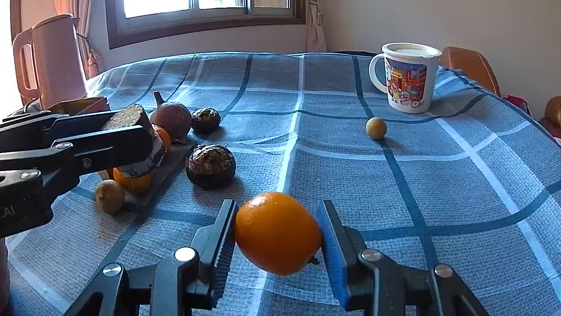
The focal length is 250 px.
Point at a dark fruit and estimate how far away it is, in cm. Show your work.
Location: (210, 163)
Edges: (210, 145), (210, 187)
Size in pixels = 187 − 145 = 42 px
Actual size ≈ 3.5 cm
Depth = focal length × actual size ÷ size in pixels = 250 × 3.5 ÷ 42 = 20.8 cm
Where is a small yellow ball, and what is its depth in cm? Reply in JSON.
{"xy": [375, 126], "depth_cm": 27.0}
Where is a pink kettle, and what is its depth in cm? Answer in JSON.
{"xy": [65, 82], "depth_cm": 41.2}
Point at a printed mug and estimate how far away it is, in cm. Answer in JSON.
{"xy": [411, 65], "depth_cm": 30.8}
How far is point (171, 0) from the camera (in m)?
1.319
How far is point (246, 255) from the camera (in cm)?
10.1
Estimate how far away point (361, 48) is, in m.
2.338
